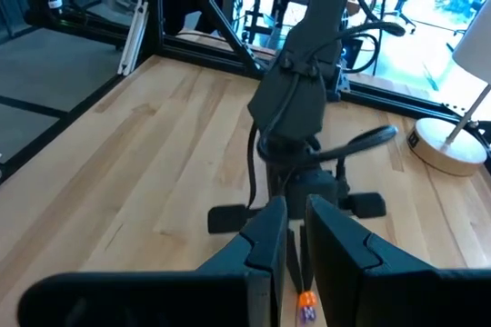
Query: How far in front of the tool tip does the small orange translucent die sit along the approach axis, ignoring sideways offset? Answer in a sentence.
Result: Measured along the approach axis, the fingertips are short of the small orange translucent die by 14.1 cm.
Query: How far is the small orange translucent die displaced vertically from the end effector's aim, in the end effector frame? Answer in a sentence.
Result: The up/down move of the end effector in its own frame that lines it up with the small orange translucent die is 18.7 cm down.
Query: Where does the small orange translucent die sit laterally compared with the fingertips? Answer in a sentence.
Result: The arm's lateral step to align the jaws with the small orange translucent die is 2.3 cm right.
